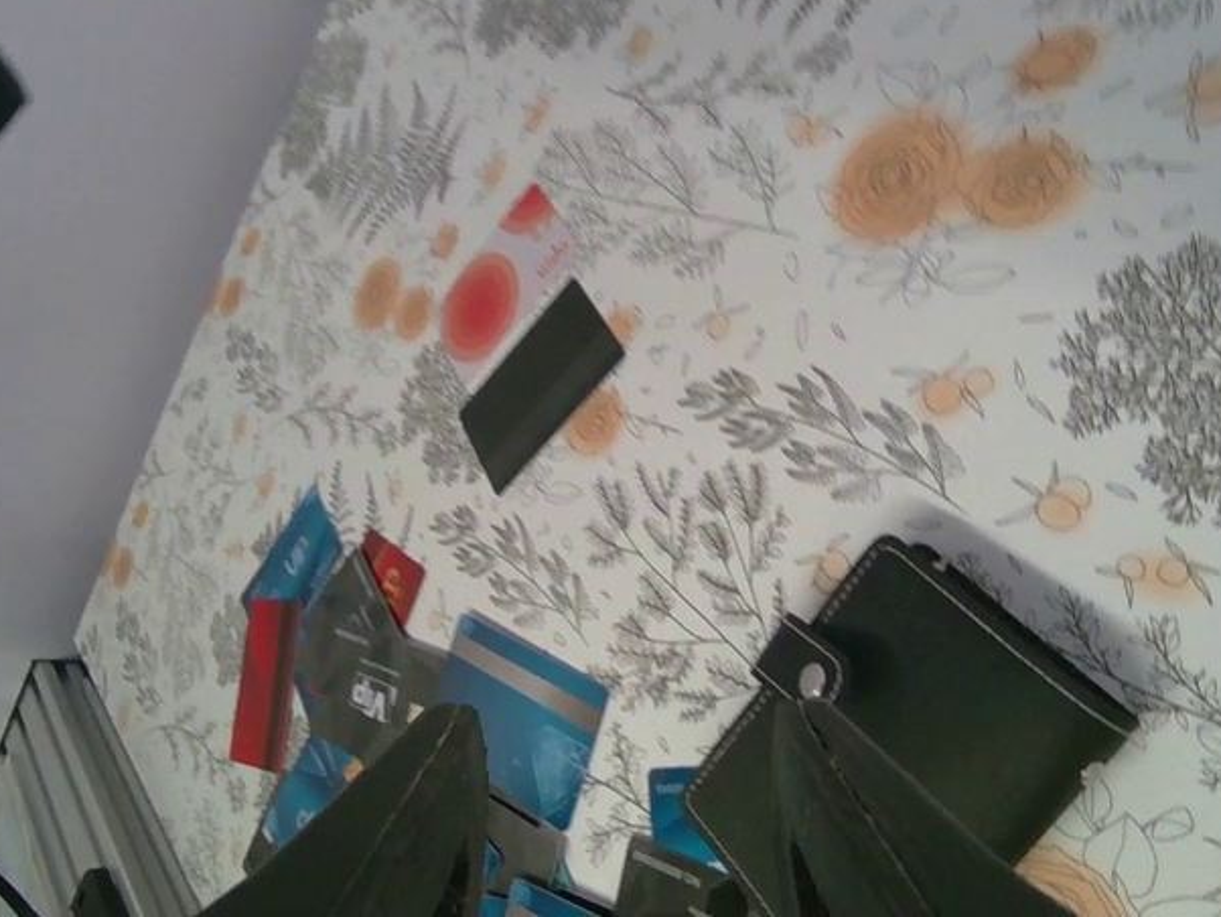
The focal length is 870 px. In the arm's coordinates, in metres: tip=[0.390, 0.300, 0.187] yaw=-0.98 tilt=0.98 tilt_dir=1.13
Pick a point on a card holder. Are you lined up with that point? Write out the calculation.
Card holder: pixel (974, 704)
Spot straight below the gripper: (1032, 750)
Gap right in the image ≈ -0.012 m
Gap up in the image ≈ 0.011 m
Image right, in the arm's axes = (cos(yaw), sin(yaw)) = (cos(-0.98), sin(-0.98)) = (0.557, -0.830)
Image up, in the arm's axes = (-sin(yaw), cos(yaw)) = (0.830, 0.557)
Move = gap right × image right + gap up × image up = -0.012 × (0.557, -0.830) + 0.011 × (0.830, 0.557) = (0.002, 0.016) m
Goal = tip + move = (0.390, 0.300) + (0.002, 0.016) = (0.392, 0.316) m
Distance to move = √(0.002² + 0.016²) = 0.016 m
Lined up (within 0.02 m)? 0.016 < 0.02, so yes
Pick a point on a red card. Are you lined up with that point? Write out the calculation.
Red card: pixel (268, 652)
Spot straight below the gripper: (1032, 750)
Gap right in the image ≈ -0.378 m
Gap up in the image ≈ 0.048 m
Image right, in the arm's axes = (cos(yaw), sin(yaw)) = (cos(-0.98), sin(-0.98)) = (0.557, -0.830)
Image up, in the arm's axes = (-sin(yaw), cos(yaw)) = (0.830, 0.557)
Move = gap right × image right + gap up × image up = -0.378 × (0.557, -0.830) + 0.048 × (0.830, 0.557) = (-0.171, 0.340) m
Goal = tip + move = (0.390, 0.300) + (-0.171, 0.340) = (0.219, 0.640) m
Distance to move = √((-0.171)² + 0.340²) = 0.381 m
Lined up (within 0.02 m)? 0.381 ≥ 0.02, so no
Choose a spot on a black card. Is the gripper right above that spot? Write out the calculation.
Black card: pixel (566, 354)
Spot straight below the gripper: (1032, 750)
Gap right in the image ≈ -0.165 m
Gap up in the image ≈ 0.156 m
Image right, in the arm's axes = (cos(yaw), sin(yaw)) = (cos(-0.98), sin(-0.98)) = (0.557, -0.830)
Image up, in the arm's axes = (-sin(yaw), cos(yaw)) = (0.830, 0.557)
Move = gap right × image right + gap up × image up = -0.165 × (0.557, -0.830) + 0.156 × (0.830, 0.557) = (0.038, 0.224) m
Goal = tip + move = (0.390, 0.300) + (0.038, 0.224) = (0.428, 0.524) m
Distance to move = √(0.038² + 0.224²) = 0.227 m
Lined up (within 0.02 m)? 0.227 ≥ 0.02, so no
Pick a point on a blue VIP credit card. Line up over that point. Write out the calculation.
Blue VIP credit card: pixel (538, 702)
Spot straight below the gripper: (1032, 750)
Gap right in the image ≈ -0.180 m
Gap up in the image ≈ 0.017 m
Image right, in the arm's axes = (cos(yaw), sin(yaw)) = (cos(-0.98), sin(-0.98)) = (0.557, -0.830)
Image up, in the arm's axes = (-sin(yaw), cos(yaw)) = (0.830, 0.557)
Move = gap right × image right + gap up × image up = -0.180 × (0.557, -0.830) + 0.017 × (0.830, 0.557) = (-0.086, 0.159) m
Goal = tip + move = (0.390, 0.300) + (-0.086, 0.159) = (0.304, 0.459) m
Distance to move = √((-0.086)² + 0.159²) = 0.181 m
Lined up before moving (within 0.02 m)? 0.181 ≥ 0.02, so no
